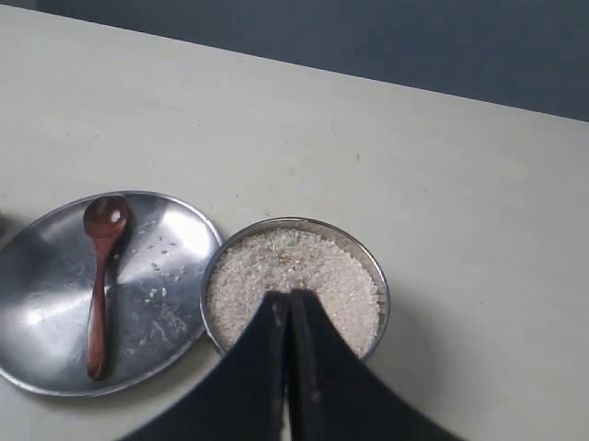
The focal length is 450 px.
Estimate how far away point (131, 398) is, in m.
0.336
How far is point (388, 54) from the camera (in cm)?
88.3
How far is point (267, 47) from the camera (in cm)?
93.3
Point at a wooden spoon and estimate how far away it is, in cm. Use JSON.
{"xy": [105, 215], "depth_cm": 43.6}
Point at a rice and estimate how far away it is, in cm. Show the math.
Position in the image: (279, 259)
Endpoints: (209, 284), (376, 296)
Apparent size = √((376 − 209)² + (296 − 284)²) = 167 px
Real size ≈ 12.6 cm
Distance from the camera = focal length × real size / apparent size = 450 × 12.6 / 167 = 34.0 cm
